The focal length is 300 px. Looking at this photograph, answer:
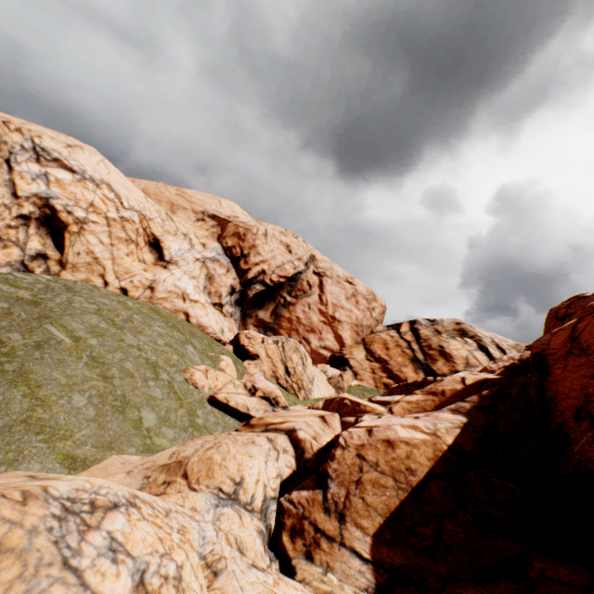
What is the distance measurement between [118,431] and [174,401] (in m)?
3.68

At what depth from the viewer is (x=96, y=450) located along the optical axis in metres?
11.7

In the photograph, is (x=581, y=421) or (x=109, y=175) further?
(x=109, y=175)

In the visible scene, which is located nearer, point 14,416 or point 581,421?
point 14,416

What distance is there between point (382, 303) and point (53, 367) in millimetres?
42491

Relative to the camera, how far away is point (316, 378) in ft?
103

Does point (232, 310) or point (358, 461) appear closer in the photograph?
point (358, 461)

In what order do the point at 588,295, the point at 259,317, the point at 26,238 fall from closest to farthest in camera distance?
the point at 588,295 < the point at 26,238 < the point at 259,317

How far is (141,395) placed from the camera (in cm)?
1534

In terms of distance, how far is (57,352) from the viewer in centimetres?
1472

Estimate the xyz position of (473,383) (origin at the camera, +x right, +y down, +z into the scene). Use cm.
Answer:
(1099, 539, 1845)

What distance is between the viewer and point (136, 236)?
28.3 m

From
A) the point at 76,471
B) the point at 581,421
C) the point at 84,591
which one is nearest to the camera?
the point at 84,591

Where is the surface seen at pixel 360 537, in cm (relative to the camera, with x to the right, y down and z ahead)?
(213, 808, 996)

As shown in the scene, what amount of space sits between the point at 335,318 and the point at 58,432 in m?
34.8

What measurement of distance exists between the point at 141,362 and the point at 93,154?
2259cm

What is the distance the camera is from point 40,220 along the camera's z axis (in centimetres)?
2203

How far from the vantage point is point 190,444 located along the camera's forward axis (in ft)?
45.0

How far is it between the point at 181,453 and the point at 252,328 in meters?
28.9

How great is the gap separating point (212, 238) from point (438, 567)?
3690cm

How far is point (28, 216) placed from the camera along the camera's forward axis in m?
21.2

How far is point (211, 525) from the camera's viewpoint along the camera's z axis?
8641 mm

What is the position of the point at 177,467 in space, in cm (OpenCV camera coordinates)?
(-428, 612, 1066)
